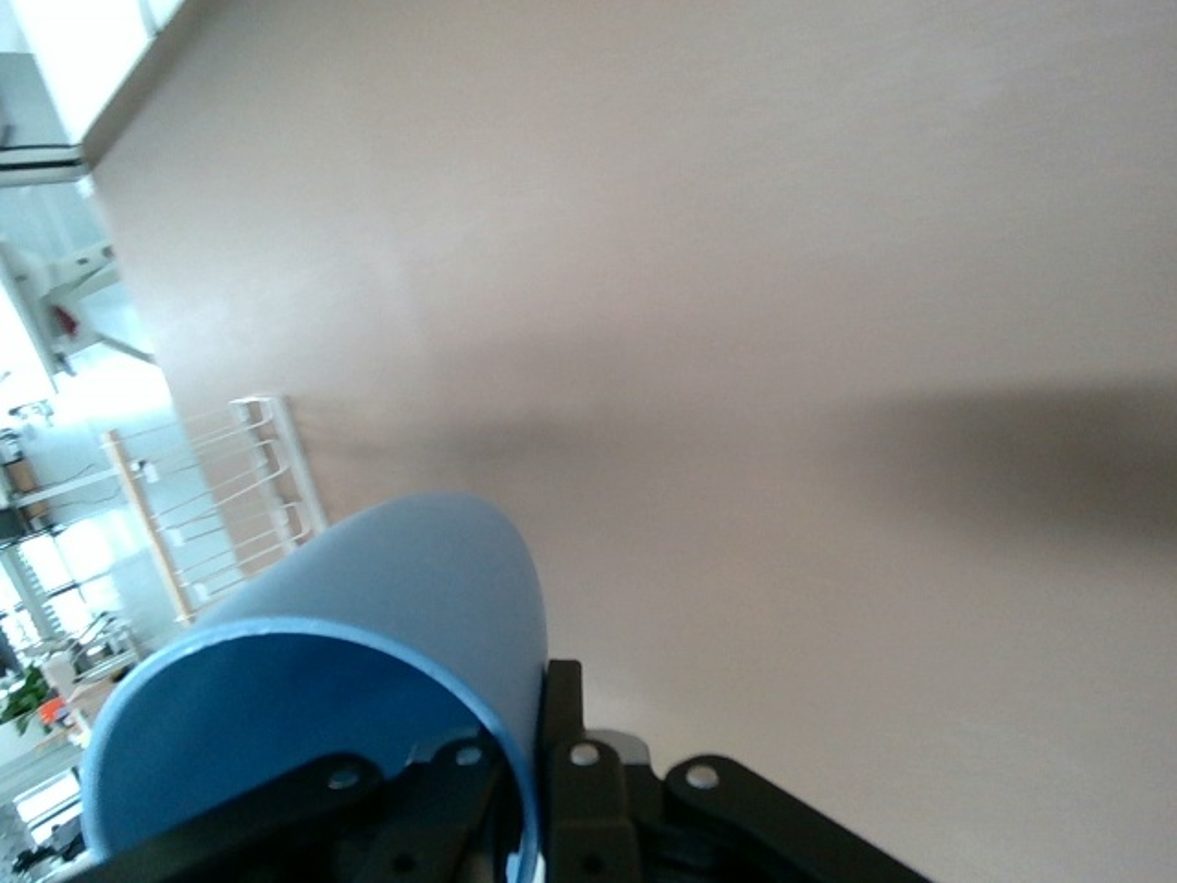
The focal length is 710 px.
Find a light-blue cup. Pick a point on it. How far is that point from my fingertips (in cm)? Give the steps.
Where the fingertips would meet: at (546, 703), depth ≈ 16.4 cm
Light-blue cup: at (394, 635), depth ≈ 11.6 cm
Forward = object depth - fingertip depth = 11.6 - 16.4 = -4.8 cm
Right of the fingertips ≈ -2.2 cm
Down from the fingertips ≈ -2.9 cm
Total distance = √(forward² + right² + down²) = √((-4.8)² + (-2.2)² + (-2.9)²) = 6.0 cm
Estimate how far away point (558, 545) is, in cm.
59.9
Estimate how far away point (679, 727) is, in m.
0.574
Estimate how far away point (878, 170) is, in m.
0.326
